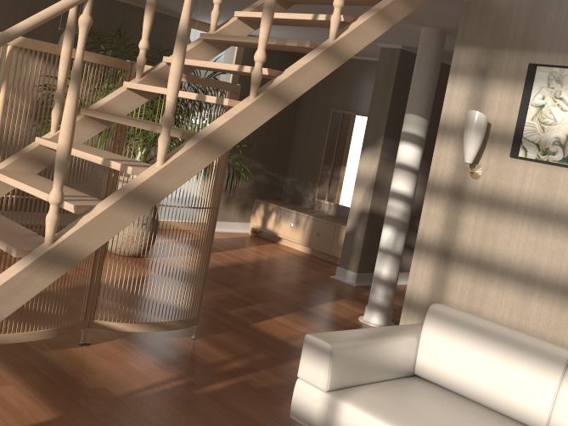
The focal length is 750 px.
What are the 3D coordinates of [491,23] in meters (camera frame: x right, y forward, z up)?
(1.11, 3.99, 1.02)

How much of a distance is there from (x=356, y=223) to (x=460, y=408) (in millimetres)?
4341

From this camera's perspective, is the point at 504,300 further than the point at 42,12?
Yes

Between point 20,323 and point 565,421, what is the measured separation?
3.08 meters

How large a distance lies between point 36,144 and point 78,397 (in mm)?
1227

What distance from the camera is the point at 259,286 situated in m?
6.70

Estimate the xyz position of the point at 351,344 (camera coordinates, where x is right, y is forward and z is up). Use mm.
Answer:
(298, 3328, -577)

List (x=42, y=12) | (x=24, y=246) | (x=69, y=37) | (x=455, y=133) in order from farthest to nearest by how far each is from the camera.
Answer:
1. (x=455, y=133)
2. (x=69, y=37)
3. (x=24, y=246)
4. (x=42, y=12)

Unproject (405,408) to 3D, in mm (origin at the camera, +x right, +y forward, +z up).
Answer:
(503, 3156, -809)

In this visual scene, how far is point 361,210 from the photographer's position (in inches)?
296

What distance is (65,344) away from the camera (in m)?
4.33

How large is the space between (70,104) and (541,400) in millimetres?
2246

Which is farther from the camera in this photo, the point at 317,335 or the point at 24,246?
the point at 317,335

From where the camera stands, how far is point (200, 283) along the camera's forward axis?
478 cm

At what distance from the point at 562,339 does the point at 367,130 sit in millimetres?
4145

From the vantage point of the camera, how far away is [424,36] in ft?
19.2

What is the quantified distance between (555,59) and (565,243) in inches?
36.2

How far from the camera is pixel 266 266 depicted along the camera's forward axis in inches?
300

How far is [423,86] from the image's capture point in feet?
19.2

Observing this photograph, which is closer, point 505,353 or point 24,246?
point 24,246

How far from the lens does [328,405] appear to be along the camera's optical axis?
3.22 metres

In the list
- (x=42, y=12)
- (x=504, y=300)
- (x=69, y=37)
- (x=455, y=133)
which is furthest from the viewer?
(x=455, y=133)

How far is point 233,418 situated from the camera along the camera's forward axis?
12.3ft
